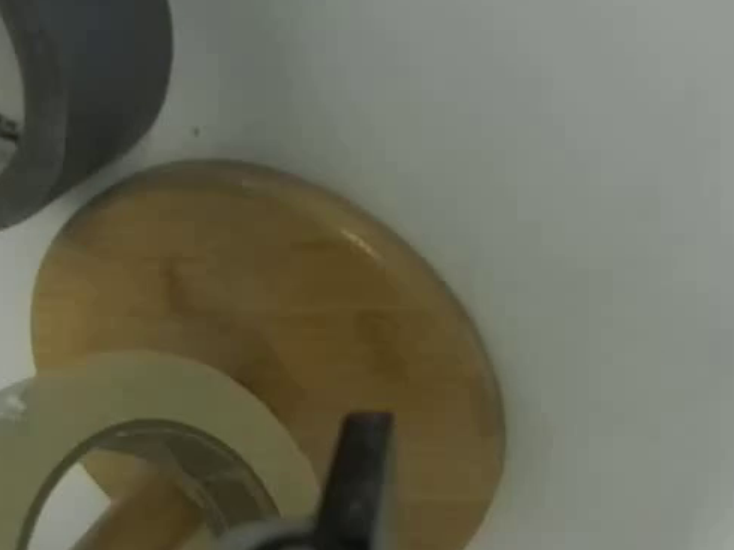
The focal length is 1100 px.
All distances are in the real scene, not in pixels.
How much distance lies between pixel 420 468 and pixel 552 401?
4.3 cm

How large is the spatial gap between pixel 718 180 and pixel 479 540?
0.479ft

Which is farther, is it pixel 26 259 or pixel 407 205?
pixel 26 259

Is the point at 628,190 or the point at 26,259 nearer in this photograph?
the point at 628,190

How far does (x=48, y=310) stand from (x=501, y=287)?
0.148m

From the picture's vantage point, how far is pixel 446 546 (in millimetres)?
326

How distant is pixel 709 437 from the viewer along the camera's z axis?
290 millimetres

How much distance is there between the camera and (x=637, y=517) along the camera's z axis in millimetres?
313

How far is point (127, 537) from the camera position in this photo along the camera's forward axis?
28.2 centimetres

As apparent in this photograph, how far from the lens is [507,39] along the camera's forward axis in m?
0.261

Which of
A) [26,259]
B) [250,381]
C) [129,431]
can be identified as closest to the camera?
[129,431]

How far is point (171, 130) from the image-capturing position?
12.37 inches

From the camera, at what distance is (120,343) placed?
347 millimetres

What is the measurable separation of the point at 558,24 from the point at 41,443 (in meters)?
0.149

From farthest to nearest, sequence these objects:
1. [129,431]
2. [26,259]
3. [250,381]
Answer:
1. [26,259]
2. [250,381]
3. [129,431]

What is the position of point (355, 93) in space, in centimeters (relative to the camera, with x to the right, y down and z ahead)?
(-0.3, -4.7, 28.5)

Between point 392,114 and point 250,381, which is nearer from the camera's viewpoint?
point 392,114

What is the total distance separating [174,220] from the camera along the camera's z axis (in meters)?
0.310

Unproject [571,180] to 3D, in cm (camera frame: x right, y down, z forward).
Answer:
(5.1, -2.4, 27.1)

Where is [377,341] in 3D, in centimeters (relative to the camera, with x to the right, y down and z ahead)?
(0.3, 1.8, 30.1)

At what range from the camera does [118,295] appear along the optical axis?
0.336m

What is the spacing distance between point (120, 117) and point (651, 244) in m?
0.141

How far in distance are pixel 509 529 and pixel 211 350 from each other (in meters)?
0.106
